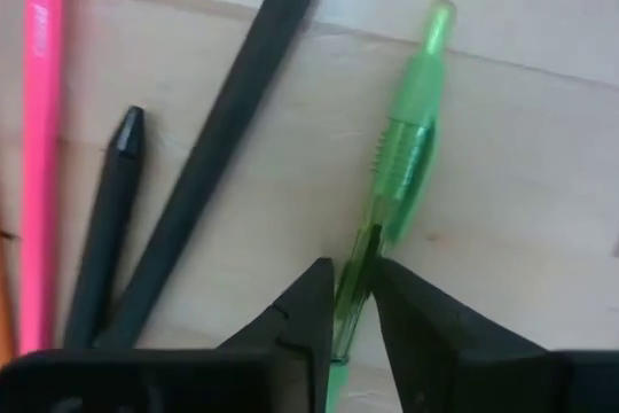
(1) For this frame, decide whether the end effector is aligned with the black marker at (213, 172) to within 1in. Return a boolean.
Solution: False
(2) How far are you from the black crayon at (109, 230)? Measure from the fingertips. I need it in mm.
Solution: Approx. 71mm.
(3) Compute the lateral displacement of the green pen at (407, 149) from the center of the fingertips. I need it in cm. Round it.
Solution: Right 1cm.
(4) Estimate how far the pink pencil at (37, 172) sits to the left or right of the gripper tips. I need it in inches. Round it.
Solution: Left 3in.
